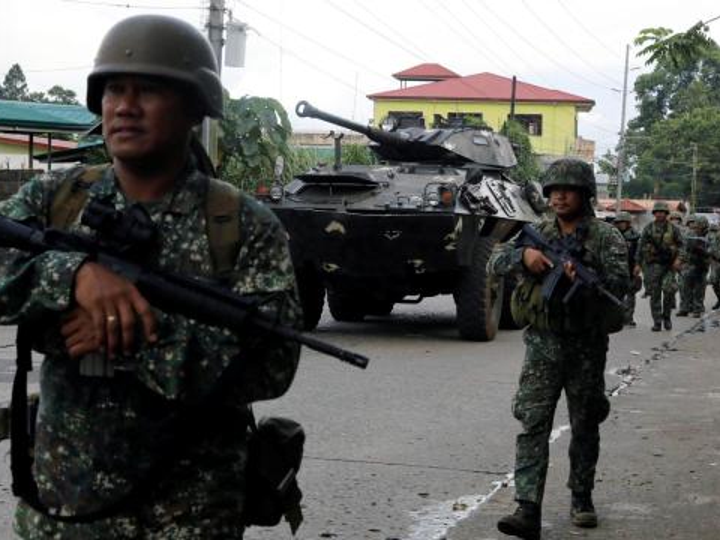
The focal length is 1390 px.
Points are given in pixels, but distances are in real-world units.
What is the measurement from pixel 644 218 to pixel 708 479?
63.5 m

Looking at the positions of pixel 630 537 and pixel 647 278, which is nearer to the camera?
pixel 630 537

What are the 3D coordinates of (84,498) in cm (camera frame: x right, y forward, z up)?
(-53, 267, -44)

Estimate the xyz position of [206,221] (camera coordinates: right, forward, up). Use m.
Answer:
(-0.30, 2.75, 0.10)

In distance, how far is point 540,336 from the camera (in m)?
5.86

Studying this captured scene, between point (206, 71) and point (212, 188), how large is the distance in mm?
242

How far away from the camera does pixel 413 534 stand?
557 centimetres

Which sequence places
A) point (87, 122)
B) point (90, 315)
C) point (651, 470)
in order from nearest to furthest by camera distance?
point (90, 315), point (651, 470), point (87, 122)

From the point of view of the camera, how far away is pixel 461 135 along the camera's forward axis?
1542 cm

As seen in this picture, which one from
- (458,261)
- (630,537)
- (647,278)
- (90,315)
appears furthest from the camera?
(647,278)

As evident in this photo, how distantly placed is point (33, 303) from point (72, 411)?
23 cm

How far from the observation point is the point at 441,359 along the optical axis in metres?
12.0

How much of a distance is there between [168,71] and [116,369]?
0.60 m

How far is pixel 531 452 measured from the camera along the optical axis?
5.60 meters

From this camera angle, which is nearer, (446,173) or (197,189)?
(197,189)

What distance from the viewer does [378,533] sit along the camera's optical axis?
557 cm

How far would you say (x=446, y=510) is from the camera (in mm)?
6026

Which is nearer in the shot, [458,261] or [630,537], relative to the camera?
[630,537]

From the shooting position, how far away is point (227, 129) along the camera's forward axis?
21.9 metres

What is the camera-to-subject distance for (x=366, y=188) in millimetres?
13539

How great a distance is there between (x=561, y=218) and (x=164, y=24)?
350cm

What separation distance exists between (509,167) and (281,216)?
3935 millimetres

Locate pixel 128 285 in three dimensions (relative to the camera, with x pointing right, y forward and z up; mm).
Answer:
(-426, 2547, -29)
